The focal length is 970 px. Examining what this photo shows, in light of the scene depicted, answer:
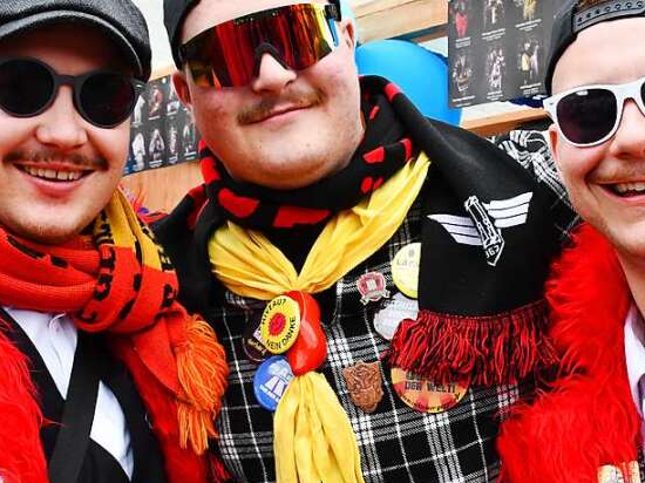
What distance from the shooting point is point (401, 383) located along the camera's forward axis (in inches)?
78.0

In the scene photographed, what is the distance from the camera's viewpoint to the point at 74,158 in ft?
6.31

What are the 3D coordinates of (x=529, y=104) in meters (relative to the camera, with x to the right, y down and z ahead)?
(0.88, -0.58, 4.18)

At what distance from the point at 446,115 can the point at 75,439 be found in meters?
2.78

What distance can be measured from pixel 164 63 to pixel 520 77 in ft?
10.9

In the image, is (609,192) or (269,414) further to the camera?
(269,414)

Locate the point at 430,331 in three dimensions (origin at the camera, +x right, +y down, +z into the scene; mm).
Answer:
(219, 182, 1958)

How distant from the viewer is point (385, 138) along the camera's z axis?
2.24m

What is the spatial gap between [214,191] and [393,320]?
0.54 metres

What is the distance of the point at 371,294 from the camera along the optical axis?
6.75 feet

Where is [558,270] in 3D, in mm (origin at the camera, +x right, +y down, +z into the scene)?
(489, 60, 2016)

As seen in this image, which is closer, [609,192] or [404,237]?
[609,192]

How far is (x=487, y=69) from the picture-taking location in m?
3.92

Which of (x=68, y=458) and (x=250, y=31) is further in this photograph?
(x=250, y=31)

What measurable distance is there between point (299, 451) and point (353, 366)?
218 mm

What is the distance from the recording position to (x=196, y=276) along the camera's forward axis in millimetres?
2216

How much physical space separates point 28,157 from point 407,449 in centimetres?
95

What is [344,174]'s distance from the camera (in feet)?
6.92

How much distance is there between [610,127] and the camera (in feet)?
5.60

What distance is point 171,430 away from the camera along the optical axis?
2.01 metres

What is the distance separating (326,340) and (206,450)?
0.37 m
